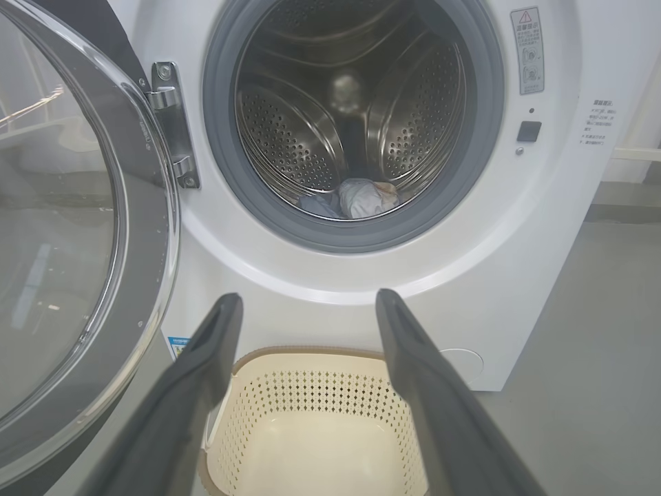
Of the cream basket at (x=312, y=428) and the white washing machine at (x=539, y=275), is the latter farther from the camera? Format: JSON
Answer:
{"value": false}
Of the clothes at (x=353, y=198) and pixel (x=138, y=339), is the latter farther from the camera? Format: JSON
Answer:
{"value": false}
Of pixel (x=130, y=366) and pixel (x=447, y=346), is the latter farther from the camera? Format: JSON
Answer:
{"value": true}
Of pixel (x=489, y=277) and pixel (x=653, y=381), is the latter farther from the camera? Format: JSON
Answer:
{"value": true}
Of pixel (x=505, y=18) and pixel (x=417, y=275), is the latter farther from the camera? Format: JSON
Answer:
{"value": true}
How far is the white washing machine at (x=539, y=275) away from the clothes at (x=353, y=198) (cm)? Format: JSON
Answer:
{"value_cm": 28.1}
Can you estimate how far the cream basket at (x=312, y=428) is from pixel (x=130, y=366) (cm)? Format: JSON
Answer:
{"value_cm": 38.6}
